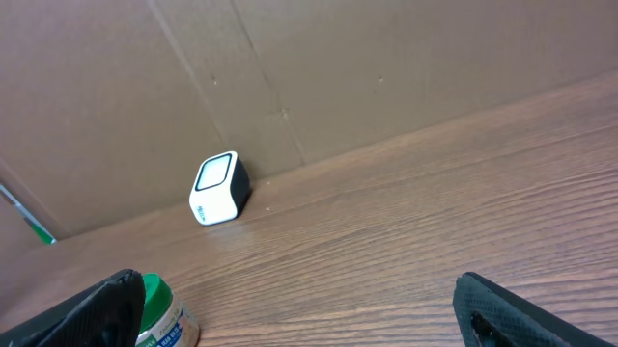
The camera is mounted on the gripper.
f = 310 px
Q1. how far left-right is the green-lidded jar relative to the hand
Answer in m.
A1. For the green-lidded jar: 0.139 m left.

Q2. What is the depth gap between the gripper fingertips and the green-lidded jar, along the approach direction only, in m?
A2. 0.145 m forward.

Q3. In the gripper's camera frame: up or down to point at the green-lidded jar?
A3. Go down.

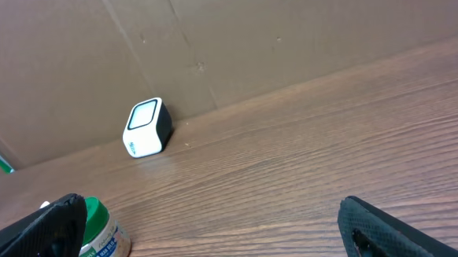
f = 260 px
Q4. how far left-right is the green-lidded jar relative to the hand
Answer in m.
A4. For the green-lidded jar: 0.139 m left.

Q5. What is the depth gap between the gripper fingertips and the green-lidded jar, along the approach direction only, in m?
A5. 0.145 m forward.

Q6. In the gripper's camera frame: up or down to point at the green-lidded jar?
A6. Go down.

